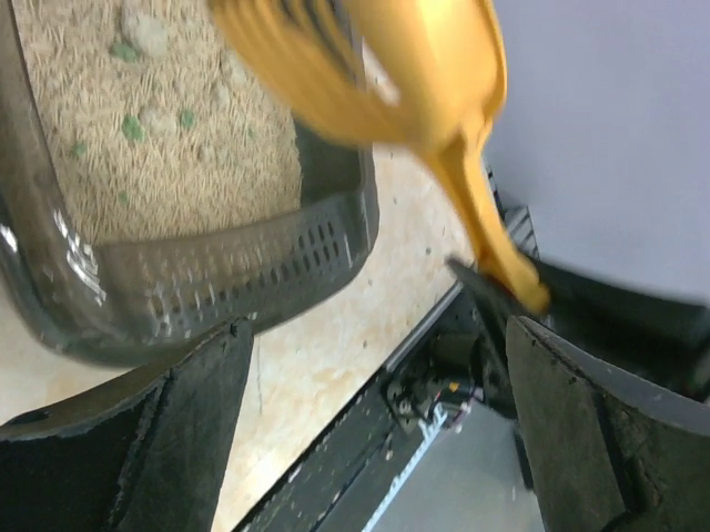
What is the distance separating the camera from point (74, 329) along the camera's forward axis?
0.240 m

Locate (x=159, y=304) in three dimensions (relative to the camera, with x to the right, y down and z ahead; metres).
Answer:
(-0.108, 0.021, 0.270)

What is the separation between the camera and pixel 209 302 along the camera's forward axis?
0.960 feet

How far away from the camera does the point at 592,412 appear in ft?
0.285

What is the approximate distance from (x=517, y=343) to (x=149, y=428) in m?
0.096

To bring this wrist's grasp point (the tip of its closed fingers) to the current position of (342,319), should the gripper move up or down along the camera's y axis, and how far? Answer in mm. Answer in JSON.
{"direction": "down", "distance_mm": 33}

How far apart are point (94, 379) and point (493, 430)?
538 mm

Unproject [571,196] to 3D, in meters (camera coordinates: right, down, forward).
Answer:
(0.320, -0.102, 0.689)

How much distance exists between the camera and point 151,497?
3.42 inches

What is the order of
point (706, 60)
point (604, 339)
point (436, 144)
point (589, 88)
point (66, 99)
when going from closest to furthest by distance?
point (436, 144) < point (604, 339) < point (66, 99) < point (706, 60) < point (589, 88)

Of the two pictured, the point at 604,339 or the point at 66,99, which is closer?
the point at 604,339

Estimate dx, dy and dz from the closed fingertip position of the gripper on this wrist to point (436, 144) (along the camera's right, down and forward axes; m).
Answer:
(0.018, -0.057, -0.003)

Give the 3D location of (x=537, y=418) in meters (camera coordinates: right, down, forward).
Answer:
(0.046, 0.038, 0.117)

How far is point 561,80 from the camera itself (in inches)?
24.15

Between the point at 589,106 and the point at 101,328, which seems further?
the point at 589,106

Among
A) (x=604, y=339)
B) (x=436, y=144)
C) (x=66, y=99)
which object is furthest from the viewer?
(x=66, y=99)

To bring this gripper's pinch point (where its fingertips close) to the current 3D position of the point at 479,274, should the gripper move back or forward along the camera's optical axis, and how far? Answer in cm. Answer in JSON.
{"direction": "forward", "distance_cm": 9.3}

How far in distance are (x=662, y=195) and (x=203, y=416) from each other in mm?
675

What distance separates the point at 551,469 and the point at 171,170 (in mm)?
301

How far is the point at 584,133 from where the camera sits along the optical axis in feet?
2.069

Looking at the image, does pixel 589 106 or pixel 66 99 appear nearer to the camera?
pixel 66 99

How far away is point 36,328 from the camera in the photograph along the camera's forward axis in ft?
0.783

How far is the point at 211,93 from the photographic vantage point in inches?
13.67

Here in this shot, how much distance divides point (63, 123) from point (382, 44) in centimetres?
24.3

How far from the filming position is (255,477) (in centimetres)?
40.1

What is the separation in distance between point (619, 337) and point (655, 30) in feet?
1.583

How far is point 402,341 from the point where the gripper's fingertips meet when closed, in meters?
0.396
